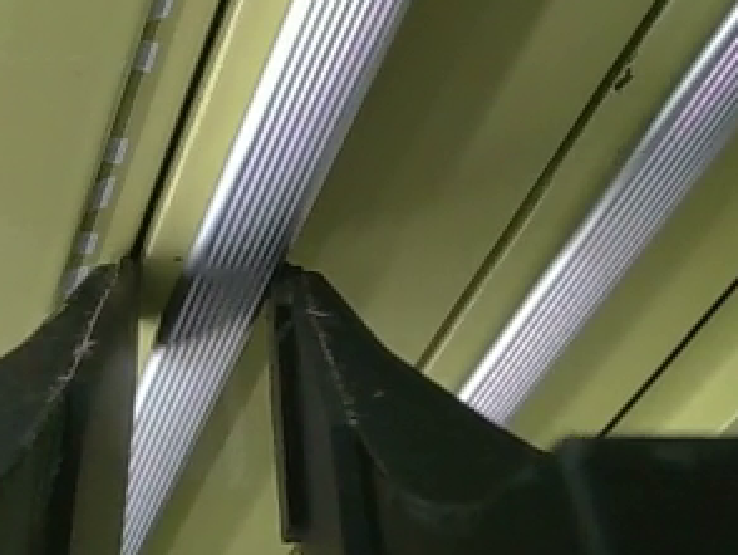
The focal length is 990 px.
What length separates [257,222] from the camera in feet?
0.43

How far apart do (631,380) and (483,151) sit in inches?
3.08

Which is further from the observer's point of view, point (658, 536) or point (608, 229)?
point (608, 229)

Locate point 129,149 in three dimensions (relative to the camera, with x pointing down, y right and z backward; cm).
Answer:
(-1.7, -3.2, -12.8)

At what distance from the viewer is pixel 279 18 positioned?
113 mm

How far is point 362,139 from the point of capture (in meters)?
0.14

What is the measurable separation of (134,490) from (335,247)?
6.0 cm

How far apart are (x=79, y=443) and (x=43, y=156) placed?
0.05m

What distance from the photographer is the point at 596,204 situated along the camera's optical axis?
0.510ft

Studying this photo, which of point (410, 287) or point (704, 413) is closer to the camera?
point (410, 287)

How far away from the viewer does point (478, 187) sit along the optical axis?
14.8 centimetres

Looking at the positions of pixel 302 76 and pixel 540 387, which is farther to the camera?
pixel 540 387

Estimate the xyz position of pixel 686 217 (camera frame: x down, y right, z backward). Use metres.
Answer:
(-0.010, 0.052, -0.171)

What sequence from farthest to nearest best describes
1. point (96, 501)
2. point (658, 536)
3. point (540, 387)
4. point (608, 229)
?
point (540, 387) > point (608, 229) > point (96, 501) > point (658, 536)

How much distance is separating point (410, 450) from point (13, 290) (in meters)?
0.08

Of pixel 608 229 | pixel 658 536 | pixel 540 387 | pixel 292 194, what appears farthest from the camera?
pixel 540 387

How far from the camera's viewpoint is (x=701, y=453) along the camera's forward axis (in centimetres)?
3.7

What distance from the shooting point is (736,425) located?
21.4 centimetres

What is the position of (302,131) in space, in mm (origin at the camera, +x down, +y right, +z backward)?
(-18, -8, -122)

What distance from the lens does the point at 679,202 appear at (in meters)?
0.16

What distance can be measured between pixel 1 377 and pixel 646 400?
0.483 ft

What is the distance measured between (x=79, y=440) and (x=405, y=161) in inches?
2.70

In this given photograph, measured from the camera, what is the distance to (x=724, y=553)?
1.37 inches
